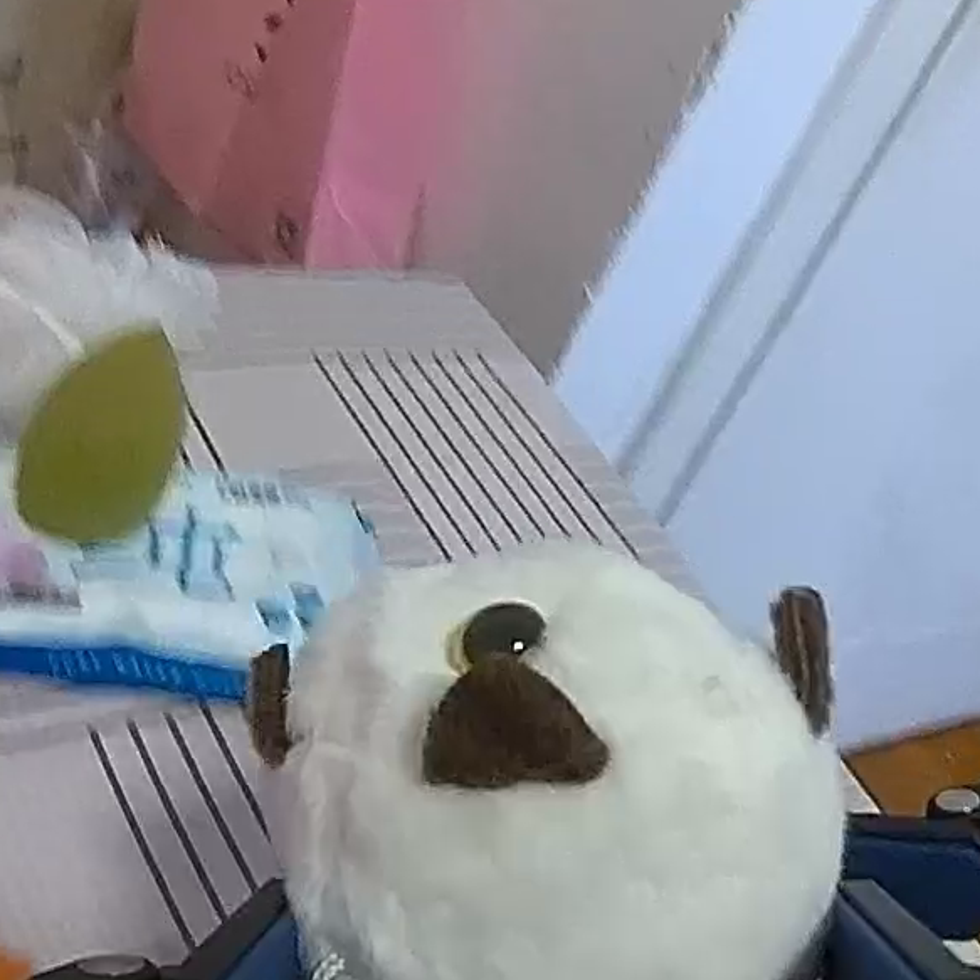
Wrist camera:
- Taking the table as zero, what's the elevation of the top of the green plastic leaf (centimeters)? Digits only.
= 6.0
